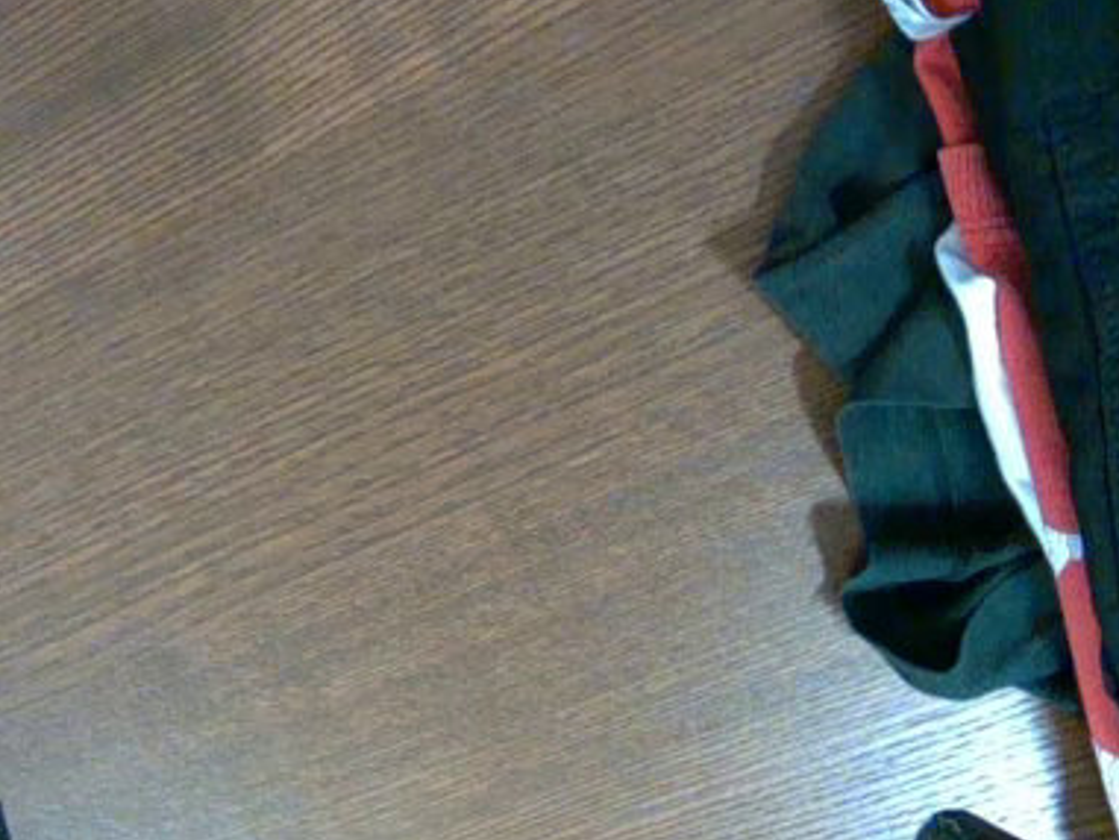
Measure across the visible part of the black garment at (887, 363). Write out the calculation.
Real size: about 14.6 cm
Endpoints: (825, 121), (973, 693)
Apparent size = sqrt((973 - 825)^2 + (693 - 121)^2) = 591 px
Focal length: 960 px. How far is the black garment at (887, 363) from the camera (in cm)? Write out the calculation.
Distance from the camera = focal length * real size / apparent size = 960 * 14.6 / 591 = 23.7 cm
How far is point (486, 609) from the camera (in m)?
0.266
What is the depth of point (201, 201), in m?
0.259
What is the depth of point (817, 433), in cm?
24.9
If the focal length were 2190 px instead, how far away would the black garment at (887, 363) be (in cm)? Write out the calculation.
Distance from the camera = focal length * real size / apparent size = 2190 * 14.6 / 591 = 54.1 cm
